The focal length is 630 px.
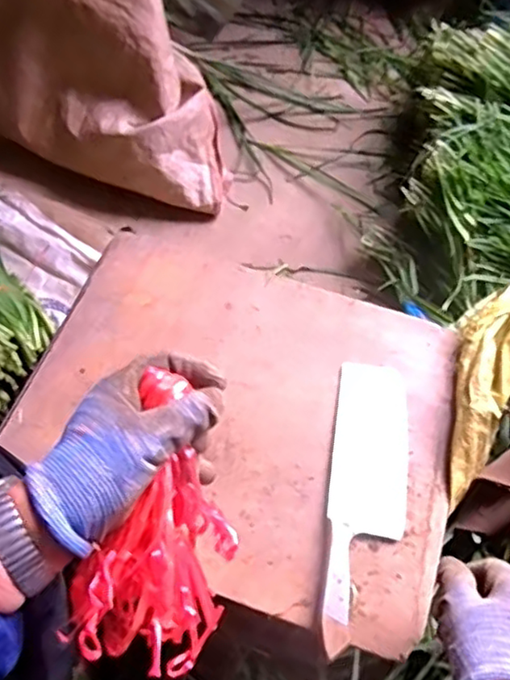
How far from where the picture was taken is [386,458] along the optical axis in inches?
25.05

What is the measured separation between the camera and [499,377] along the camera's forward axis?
0.68 metres

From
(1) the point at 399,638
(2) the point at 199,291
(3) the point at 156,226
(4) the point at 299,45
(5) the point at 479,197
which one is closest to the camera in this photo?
(1) the point at 399,638

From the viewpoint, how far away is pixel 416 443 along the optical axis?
0.65m

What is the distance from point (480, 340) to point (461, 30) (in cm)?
68.3

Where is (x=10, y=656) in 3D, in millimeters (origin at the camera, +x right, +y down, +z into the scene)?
(-138, 179, 359)

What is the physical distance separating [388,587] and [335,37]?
3.782 ft

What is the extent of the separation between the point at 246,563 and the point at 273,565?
25 mm

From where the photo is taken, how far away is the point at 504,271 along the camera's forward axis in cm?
96.9

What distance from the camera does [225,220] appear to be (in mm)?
1104

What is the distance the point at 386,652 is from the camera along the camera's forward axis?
1.818 ft

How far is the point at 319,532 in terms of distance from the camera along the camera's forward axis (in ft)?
1.96

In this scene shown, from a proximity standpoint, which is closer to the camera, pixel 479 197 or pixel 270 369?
pixel 270 369

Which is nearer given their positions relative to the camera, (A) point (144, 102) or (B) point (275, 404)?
(B) point (275, 404)

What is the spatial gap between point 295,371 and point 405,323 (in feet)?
0.46

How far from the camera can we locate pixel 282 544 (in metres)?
0.59

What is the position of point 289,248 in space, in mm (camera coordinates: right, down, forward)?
(59, -158, 1090)

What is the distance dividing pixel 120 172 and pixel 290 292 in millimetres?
456

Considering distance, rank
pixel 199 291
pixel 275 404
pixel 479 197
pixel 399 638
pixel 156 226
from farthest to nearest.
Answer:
pixel 156 226
pixel 479 197
pixel 199 291
pixel 275 404
pixel 399 638

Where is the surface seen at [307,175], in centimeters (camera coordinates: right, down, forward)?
(9.7, -30.3, 116.3)

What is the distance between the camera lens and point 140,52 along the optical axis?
0.98 m

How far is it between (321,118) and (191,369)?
94.0 centimetres

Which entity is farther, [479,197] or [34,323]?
[479,197]
